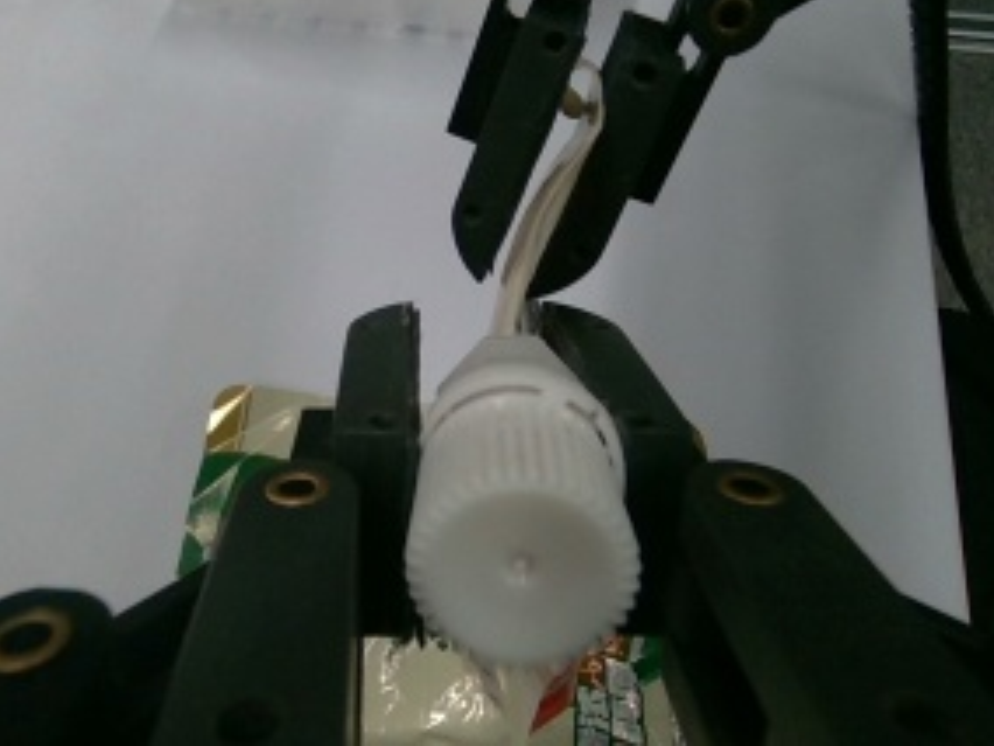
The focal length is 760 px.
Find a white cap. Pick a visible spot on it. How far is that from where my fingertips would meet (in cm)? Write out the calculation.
Where the fingertips would meet: at (464, 375), depth ≈ 11.4 cm
White cap: at (519, 551), depth ≈ 7.1 cm
Ahead = object depth − fingertip depth = 7.1 − 11.4 = -4.3 cm
Right of the fingertips ≈ 0.2 cm
Down from the fingertips ≈ 1.4 cm
Distance = √(ahead² + right² + down²) = √((-4.3)² + 0.2² + 1.4²) = 4.5 cm
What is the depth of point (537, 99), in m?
0.10
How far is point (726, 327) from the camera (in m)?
0.29
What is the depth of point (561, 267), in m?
0.10
